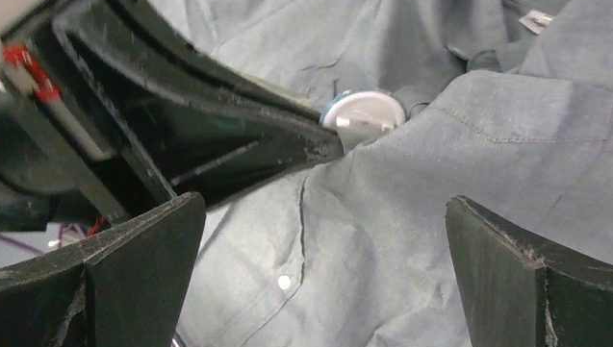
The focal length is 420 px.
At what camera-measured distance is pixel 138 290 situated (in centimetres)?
10.6

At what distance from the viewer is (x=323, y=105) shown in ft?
1.367

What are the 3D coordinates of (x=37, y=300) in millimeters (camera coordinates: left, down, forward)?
(44, 21, 73)

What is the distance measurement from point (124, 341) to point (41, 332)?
29 mm

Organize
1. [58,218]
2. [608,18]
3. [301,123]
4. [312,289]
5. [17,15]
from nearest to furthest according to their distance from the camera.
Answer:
1. [17,15]
2. [301,123]
3. [608,18]
4. [312,289]
5. [58,218]

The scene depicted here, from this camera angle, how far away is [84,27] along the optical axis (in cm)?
14.0

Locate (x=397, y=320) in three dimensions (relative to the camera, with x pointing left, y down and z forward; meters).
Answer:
(-0.077, 0.122, 0.348)

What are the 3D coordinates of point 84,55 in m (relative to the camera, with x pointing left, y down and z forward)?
(0.076, -0.041, 0.147)

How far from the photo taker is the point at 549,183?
25.4 centimetres

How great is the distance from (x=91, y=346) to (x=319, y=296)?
1.033ft

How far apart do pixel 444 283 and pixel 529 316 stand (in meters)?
0.256

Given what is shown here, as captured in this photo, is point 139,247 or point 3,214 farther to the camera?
point 3,214

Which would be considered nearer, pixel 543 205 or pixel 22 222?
pixel 543 205

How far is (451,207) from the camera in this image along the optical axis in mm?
139

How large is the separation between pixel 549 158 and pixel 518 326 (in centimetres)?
20.0

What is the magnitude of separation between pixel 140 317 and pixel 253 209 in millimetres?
343

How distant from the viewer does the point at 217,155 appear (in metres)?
0.193

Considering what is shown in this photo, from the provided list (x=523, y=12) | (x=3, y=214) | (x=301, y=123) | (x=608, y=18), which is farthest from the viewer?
(x=3, y=214)

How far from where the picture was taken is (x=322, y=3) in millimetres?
437

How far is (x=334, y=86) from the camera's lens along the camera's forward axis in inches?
16.30

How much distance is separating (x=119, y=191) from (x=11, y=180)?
0.044 meters

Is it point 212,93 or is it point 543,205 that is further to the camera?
point 543,205

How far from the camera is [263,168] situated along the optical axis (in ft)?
0.669
